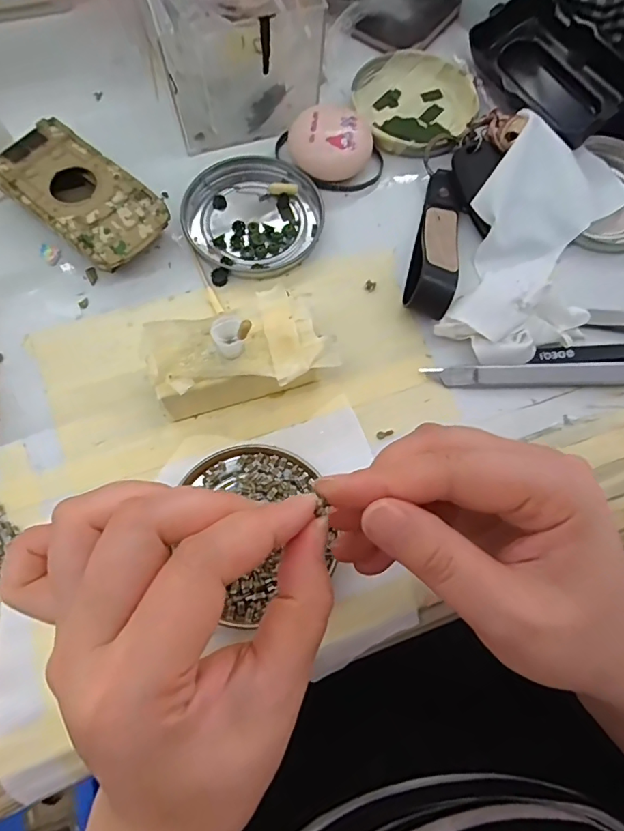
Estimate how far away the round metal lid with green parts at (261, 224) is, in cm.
29.3
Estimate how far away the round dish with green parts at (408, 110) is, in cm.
32.5
